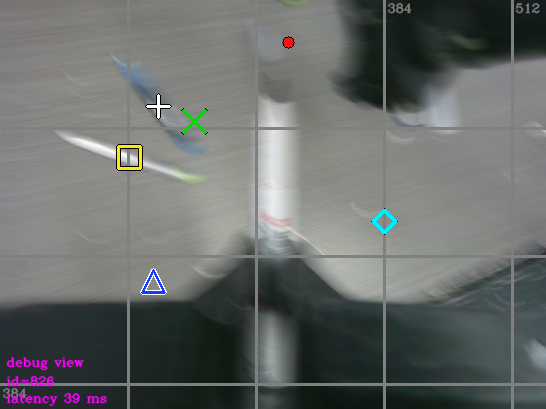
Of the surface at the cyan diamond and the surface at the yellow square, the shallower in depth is the surface at the yellow square.
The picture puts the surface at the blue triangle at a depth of 13in.
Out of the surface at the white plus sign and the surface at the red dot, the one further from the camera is the surface at the red dot.
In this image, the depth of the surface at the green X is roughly 14in.
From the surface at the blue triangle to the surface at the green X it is 7in.
